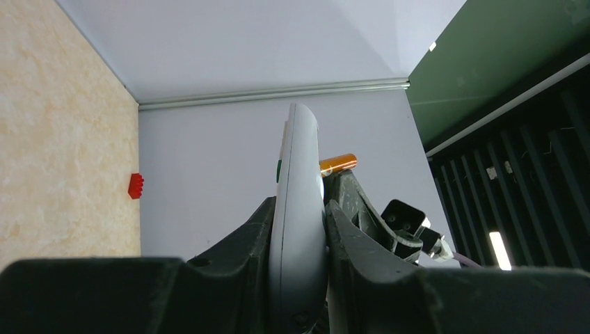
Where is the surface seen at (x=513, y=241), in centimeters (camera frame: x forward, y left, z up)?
(211.2, -151.9, -52.6)

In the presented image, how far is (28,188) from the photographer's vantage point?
0.433 metres

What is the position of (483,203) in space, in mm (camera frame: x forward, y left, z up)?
(2332, -1433, -285)

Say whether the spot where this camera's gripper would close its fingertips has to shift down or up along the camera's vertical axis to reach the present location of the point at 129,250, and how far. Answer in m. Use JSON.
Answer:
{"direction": "down", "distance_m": 0.186}

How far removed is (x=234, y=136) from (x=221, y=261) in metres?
0.952

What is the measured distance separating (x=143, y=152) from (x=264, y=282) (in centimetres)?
98.8

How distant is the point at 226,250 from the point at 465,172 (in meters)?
2.741

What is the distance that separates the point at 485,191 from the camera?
7.485 feet

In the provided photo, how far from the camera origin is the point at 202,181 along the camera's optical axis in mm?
943

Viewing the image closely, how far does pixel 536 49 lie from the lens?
1.597m

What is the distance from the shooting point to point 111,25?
2.180 ft

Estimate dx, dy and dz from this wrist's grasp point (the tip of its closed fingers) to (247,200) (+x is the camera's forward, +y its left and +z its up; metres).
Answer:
(0.792, 0.164, -0.086)

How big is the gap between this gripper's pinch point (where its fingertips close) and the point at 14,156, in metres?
0.479

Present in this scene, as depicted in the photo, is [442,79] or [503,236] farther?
[503,236]

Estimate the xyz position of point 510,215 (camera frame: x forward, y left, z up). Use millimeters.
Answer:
(2080, -1471, -337)

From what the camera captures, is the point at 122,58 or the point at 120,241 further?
the point at 122,58

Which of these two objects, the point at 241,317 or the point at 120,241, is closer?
the point at 241,317

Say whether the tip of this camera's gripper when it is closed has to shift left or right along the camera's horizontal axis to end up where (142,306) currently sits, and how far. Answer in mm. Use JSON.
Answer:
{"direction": "left", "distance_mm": 16}

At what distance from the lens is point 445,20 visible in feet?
2.769

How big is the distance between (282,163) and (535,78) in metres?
2.166

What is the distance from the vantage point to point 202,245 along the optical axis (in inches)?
35.01

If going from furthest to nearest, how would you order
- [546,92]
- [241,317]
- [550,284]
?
[546,92] → [241,317] → [550,284]

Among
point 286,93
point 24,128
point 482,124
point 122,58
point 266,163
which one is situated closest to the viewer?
point 24,128

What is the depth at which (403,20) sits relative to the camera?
817 millimetres

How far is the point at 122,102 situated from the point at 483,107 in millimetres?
2182

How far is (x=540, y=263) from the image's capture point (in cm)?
192.9

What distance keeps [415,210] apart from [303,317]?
241 mm
